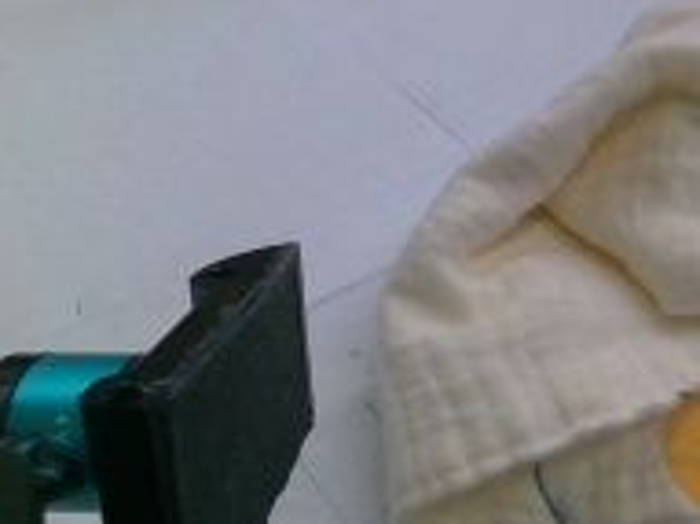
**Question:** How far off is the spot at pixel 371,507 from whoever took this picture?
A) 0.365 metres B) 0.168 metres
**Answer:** B

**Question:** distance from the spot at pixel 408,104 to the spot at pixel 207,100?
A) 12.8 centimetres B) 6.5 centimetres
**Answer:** B

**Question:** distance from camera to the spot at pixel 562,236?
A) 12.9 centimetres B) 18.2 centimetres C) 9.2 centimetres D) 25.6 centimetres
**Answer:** B

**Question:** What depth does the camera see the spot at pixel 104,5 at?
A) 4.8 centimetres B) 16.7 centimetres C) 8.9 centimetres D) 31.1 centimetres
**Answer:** D

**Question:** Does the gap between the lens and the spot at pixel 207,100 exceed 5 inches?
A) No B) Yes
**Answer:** B

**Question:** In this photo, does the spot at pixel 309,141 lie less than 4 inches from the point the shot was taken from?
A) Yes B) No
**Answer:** B

